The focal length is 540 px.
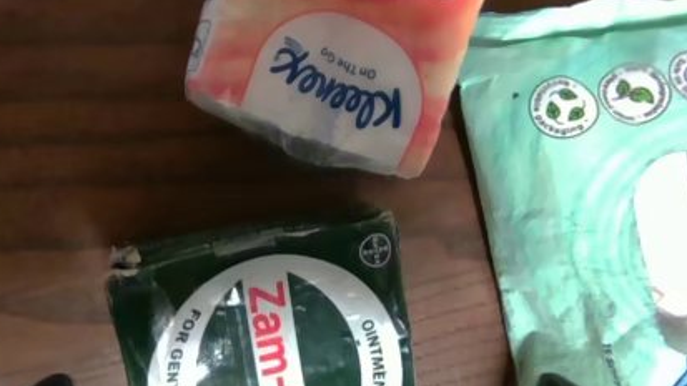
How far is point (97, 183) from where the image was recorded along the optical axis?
121 mm

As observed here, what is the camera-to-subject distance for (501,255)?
141 millimetres

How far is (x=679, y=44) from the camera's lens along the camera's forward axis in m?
0.125

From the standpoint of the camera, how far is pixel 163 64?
123mm

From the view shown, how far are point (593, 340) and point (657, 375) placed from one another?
1.4 cm

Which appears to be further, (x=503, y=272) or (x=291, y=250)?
(x=503, y=272)

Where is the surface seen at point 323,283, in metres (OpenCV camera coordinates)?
(-0.004, 0.019, 0.114)

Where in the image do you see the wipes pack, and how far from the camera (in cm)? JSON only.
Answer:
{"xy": [642, 232], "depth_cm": 11.9}

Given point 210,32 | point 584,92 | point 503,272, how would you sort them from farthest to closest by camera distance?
point 503,272 → point 584,92 → point 210,32

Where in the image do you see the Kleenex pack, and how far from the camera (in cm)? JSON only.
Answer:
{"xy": [343, 30], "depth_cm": 10.5}

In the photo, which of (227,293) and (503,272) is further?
(503,272)

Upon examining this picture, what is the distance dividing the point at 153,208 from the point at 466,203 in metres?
0.081

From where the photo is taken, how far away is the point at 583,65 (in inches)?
4.95

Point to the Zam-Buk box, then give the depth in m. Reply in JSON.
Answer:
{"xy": [260, 365], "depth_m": 0.111}

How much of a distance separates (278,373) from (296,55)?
6.5 centimetres

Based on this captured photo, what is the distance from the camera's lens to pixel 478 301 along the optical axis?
0.151 m

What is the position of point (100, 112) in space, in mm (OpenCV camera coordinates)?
(-56, -19, 120)

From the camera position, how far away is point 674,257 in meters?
0.118

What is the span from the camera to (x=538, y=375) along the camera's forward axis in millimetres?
146

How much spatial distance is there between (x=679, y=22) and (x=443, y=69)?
6.0 centimetres
